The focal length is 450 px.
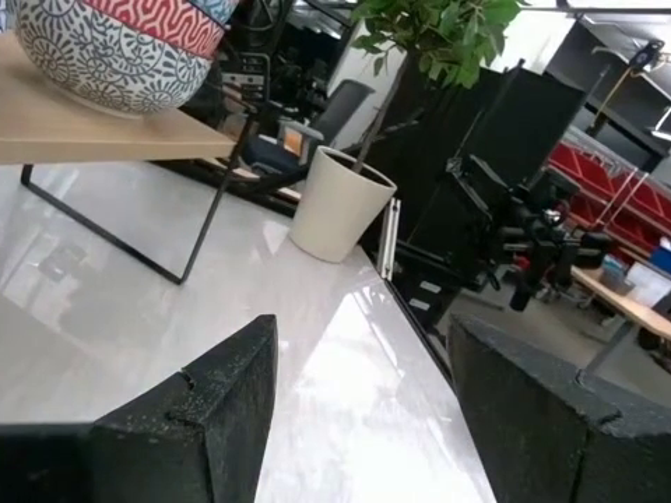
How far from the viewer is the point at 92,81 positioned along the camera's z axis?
268mm

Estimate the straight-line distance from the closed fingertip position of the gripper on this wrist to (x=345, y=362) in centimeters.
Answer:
36.7

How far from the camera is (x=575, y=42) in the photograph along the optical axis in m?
4.29

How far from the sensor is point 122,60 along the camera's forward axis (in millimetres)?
265

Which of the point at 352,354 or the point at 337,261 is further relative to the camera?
the point at 337,261

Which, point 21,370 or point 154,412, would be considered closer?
point 154,412

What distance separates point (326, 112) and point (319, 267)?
1977 mm

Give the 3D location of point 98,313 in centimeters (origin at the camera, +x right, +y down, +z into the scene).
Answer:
(-18.4, 4.8, 34.4)

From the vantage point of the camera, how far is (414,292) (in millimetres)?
942

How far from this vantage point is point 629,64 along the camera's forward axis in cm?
439.1

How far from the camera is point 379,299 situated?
2.167 feet

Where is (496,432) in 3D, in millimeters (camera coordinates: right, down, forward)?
(29, 33, 82)

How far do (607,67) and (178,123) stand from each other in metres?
5.15

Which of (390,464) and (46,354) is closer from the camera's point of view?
(46,354)

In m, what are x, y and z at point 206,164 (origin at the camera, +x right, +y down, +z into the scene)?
(-0.221, -0.149, 0.768)

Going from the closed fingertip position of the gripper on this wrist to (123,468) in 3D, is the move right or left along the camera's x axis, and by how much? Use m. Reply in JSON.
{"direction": "left", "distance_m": 0.025}

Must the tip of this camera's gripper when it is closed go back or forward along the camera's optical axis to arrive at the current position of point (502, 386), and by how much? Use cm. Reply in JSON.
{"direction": "back", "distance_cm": 3.0}

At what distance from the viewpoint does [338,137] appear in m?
2.50

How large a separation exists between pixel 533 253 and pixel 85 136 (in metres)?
0.86

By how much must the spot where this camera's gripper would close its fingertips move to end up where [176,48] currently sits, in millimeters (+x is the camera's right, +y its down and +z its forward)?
(-106, -148, 171)

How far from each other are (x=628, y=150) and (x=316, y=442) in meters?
5.44

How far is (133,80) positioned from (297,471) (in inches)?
10.88

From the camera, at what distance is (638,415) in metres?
0.06

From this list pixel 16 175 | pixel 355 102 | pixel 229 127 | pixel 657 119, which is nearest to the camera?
pixel 16 175

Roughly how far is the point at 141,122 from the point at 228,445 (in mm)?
294

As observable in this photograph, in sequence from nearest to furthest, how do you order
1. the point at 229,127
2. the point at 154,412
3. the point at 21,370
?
1. the point at 154,412
2. the point at 21,370
3. the point at 229,127

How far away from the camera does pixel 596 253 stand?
3.158 feet
